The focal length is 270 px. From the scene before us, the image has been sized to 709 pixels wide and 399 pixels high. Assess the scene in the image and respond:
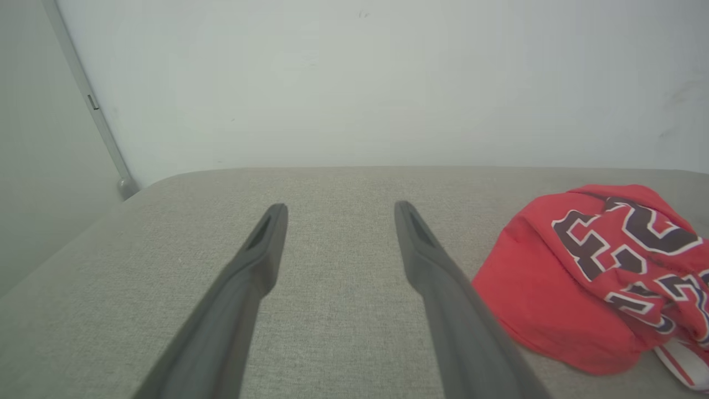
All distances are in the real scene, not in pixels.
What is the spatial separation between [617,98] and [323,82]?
26.57 inches

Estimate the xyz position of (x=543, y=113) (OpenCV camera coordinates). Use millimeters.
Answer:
(441, -180, 616)

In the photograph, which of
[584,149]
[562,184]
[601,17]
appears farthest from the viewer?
[584,149]

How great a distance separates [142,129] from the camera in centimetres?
67.8

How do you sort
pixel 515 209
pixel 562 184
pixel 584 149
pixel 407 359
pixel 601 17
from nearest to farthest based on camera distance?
pixel 407 359 → pixel 515 209 → pixel 562 184 → pixel 601 17 → pixel 584 149

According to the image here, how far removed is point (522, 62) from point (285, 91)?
0.522m

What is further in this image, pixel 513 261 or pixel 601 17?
pixel 601 17

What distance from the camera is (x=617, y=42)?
538 mm

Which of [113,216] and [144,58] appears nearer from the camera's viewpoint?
[113,216]

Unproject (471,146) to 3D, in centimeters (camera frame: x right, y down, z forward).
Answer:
(29.0, -11.0, 66.3)

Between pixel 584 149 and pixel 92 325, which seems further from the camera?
pixel 584 149

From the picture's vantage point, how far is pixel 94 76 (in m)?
0.615

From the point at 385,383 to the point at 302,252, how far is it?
0.475 ft

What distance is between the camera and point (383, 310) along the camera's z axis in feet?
0.746

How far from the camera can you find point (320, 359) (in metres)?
0.197

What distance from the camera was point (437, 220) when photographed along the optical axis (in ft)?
1.087

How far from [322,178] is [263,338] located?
0.277m

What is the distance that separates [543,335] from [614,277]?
0.214 feet

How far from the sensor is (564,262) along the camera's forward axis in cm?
21.0

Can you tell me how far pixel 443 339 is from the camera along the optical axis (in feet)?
0.208

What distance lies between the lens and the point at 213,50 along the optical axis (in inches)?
22.82

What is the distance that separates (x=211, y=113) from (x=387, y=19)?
45.7 cm

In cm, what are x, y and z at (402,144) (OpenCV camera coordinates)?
(12.0, -11.4, 66.7)
